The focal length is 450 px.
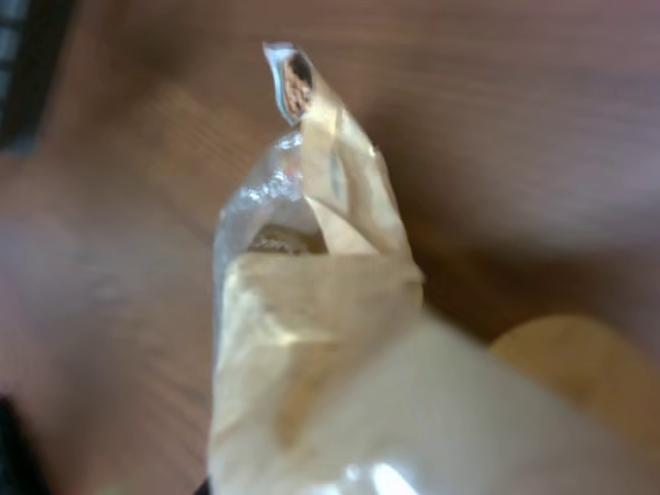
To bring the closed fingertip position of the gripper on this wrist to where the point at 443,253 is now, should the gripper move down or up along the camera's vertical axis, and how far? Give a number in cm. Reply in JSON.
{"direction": "up", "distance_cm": 3.2}

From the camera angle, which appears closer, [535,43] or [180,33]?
[535,43]

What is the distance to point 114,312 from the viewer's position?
344 millimetres

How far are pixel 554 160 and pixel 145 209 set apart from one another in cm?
27.3

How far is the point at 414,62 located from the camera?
0.701 feet

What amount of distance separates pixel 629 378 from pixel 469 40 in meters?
0.15

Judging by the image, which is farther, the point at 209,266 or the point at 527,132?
the point at 209,266

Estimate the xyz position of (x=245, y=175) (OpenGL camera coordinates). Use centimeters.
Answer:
(-5.2, 4.4, -27.2)

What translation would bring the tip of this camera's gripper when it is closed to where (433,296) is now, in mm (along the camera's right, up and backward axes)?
(50, 13, -106)

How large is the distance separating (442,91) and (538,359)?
12.2cm

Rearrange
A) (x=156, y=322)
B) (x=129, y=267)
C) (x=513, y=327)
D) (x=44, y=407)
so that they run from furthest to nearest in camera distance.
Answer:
1. (x=44, y=407)
2. (x=129, y=267)
3. (x=156, y=322)
4. (x=513, y=327)

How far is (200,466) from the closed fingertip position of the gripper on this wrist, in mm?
224

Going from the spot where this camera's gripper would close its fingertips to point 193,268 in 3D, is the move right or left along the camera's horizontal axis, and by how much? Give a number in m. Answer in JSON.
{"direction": "left", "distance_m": 0.087}

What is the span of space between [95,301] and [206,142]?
0.571 ft

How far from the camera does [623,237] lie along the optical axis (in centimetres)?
16.3

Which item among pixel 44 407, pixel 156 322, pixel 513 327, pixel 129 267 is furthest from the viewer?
pixel 44 407

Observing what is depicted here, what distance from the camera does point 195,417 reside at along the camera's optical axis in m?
0.28

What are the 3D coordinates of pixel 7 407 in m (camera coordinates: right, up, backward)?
(-0.330, -0.164, -0.438)

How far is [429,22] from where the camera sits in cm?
21.1

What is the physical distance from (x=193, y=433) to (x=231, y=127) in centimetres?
19.9

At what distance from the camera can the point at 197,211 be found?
295mm

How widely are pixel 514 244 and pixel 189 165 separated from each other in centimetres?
21.7

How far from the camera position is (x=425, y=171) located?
20.7cm

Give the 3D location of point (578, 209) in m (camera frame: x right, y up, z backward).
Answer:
(0.093, 0.014, -0.171)

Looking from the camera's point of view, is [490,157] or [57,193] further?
[57,193]

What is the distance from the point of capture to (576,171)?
0.566ft

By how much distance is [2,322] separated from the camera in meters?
0.47
